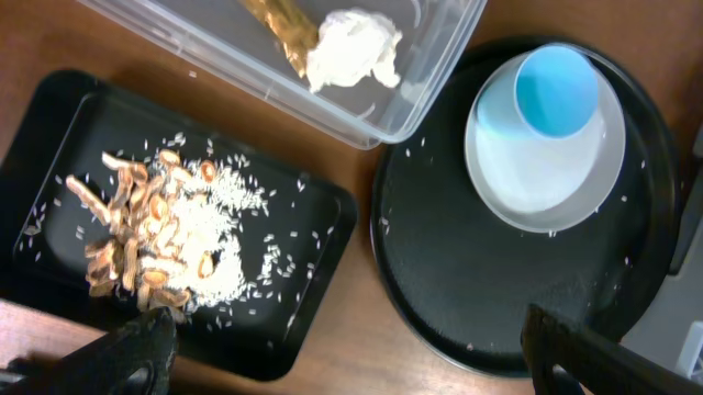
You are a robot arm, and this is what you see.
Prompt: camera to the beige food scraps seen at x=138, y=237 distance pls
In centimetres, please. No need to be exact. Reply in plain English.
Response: The camera is separated from the beige food scraps seen at x=138, y=237 by 31cm.

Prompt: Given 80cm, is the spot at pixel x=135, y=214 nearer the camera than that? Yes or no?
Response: yes

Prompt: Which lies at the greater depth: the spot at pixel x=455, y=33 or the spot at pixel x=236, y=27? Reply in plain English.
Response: Checking the spot at pixel x=455, y=33 against the spot at pixel x=236, y=27, the farther from the camera turns out to be the spot at pixel x=236, y=27.

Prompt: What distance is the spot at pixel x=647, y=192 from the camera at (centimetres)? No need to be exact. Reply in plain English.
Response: From the lens, the spot at pixel x=647, y=192 is about 42cm away.

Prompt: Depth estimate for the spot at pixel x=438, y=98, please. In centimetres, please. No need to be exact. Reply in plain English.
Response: As far as I can tell, the spot at pixel x=438, y=98 is 37cm from the camera.

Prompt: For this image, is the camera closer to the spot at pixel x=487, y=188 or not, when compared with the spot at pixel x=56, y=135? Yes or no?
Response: no

